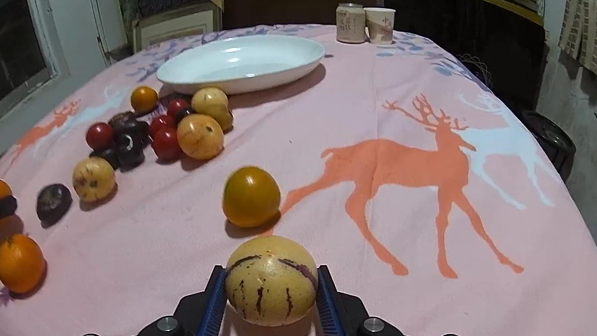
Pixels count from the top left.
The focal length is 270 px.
Vertical direction in the photo, the round orange-yellow fruit at pixel 252,195 to the pale yellow striped melon: down.
the round orange-yellow fruit at pixel 252,195 is the destination; in depth from the camera, the pale yellow striped melon goes farther
